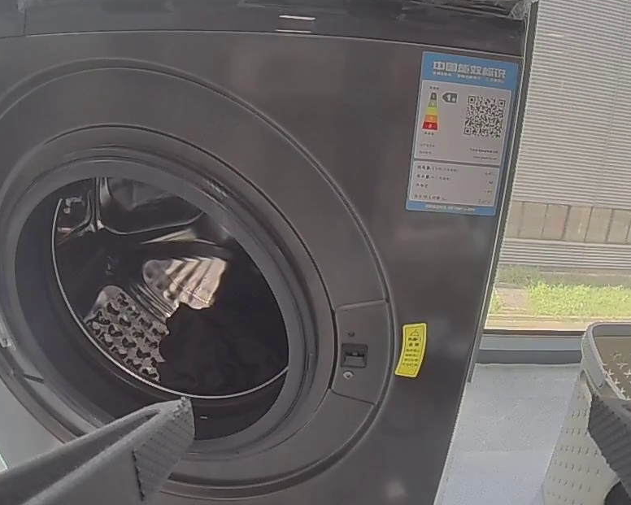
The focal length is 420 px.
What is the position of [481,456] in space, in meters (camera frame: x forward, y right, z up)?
(0.781, 0.321, -0.423)

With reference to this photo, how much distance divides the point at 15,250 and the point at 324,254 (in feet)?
0.986

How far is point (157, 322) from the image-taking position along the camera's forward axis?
54.7 cm

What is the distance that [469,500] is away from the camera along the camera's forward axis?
0.691 m

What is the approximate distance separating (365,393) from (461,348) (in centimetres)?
9.5

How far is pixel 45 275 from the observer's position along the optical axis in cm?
44.5

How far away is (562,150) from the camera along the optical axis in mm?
824

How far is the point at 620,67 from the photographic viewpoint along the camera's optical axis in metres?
0.718

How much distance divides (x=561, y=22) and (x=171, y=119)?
82.3 centimetres

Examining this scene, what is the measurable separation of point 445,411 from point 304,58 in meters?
0.321

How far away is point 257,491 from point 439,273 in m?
0.330

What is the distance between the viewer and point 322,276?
337 mm

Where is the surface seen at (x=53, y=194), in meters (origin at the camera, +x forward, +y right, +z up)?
(0.345, -0.232, 0.044)

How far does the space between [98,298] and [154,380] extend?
0.402 feet

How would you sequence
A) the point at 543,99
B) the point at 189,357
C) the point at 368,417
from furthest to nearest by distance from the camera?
the point at 543,99 → the point at 189,357 → the point at 368,417

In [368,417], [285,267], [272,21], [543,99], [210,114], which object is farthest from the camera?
[543,99]

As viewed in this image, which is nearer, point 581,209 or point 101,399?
point 101,399

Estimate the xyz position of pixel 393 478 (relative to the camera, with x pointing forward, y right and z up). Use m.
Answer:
(0.414, 0.074, -0.237)

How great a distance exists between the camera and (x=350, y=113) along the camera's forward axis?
271 mm

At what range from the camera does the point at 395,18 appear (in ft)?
0.783

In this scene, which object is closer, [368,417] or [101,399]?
[368,417]

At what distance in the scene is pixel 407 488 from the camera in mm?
420
